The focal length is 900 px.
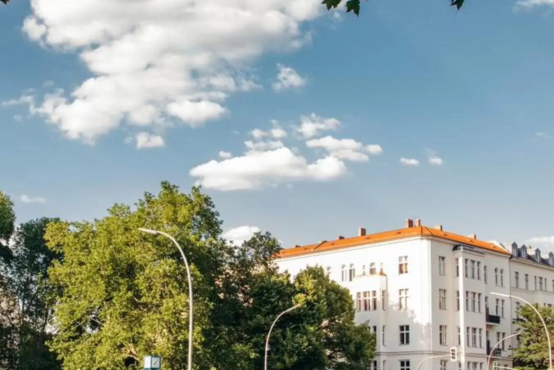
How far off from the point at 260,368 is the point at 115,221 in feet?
55.4

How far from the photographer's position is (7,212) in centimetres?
7077

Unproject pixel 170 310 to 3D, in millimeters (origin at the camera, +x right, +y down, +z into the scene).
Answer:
(-6607, 7770, 54967)

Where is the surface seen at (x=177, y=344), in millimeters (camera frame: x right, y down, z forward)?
(-6241, 9955, 55420)

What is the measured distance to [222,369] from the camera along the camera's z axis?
185 feet

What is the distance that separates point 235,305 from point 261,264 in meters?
5.62

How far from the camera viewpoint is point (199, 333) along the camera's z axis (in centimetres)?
5422

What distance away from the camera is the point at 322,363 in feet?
228

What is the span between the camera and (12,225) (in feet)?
245

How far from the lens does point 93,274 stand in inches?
2274

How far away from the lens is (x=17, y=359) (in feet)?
236

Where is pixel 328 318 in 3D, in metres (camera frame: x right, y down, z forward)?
(4.25, 11.10, 74.54)

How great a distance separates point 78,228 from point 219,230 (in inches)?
397

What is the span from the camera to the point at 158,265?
186 feet

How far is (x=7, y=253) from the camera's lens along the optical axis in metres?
76.8
